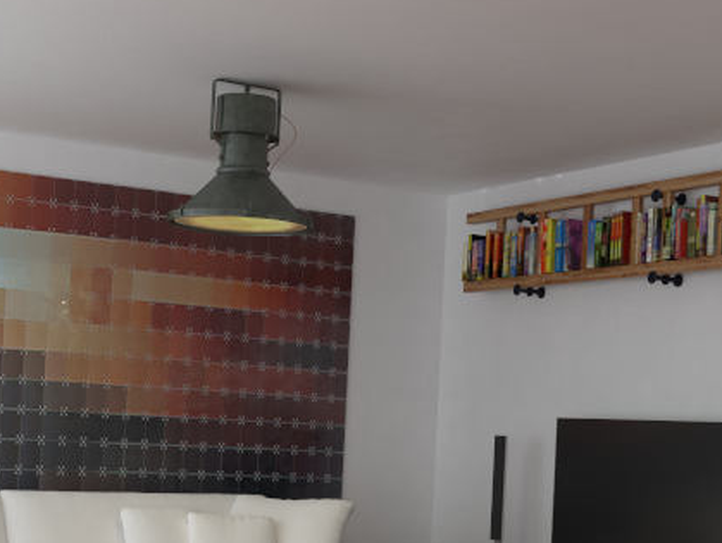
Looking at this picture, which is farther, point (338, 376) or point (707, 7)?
point (338, 376)

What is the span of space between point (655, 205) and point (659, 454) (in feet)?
3.95

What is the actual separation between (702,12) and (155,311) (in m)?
3.67

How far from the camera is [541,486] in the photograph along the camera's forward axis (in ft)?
25.2

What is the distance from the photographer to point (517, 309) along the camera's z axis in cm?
799

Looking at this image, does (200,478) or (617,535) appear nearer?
(617,535)

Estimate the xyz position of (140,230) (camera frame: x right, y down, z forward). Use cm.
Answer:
(-111, -20, 768)

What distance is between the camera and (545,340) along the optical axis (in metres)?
7.77

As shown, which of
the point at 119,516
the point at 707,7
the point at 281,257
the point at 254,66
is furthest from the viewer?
the point at 281,257

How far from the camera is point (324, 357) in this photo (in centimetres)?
818

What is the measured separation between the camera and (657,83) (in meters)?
5.80

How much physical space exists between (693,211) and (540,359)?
1373 millimetres

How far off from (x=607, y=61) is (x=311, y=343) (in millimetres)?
3089

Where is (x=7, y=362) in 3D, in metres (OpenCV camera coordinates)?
(-1.69, 0.44, 7.28)

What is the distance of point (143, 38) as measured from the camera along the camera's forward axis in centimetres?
548

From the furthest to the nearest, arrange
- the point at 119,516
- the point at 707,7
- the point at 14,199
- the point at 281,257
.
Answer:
the point at 281,257 > the point at 14,199 > the point at 119,516 > the point at 707,7

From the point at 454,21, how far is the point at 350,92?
116 cm

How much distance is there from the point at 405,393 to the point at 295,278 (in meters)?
0.93

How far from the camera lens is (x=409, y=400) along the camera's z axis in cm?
845

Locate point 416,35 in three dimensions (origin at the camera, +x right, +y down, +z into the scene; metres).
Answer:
(0.19, -0.79, 5.27)

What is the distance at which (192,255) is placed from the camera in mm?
7815

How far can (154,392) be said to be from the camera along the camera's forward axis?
25.1 feet
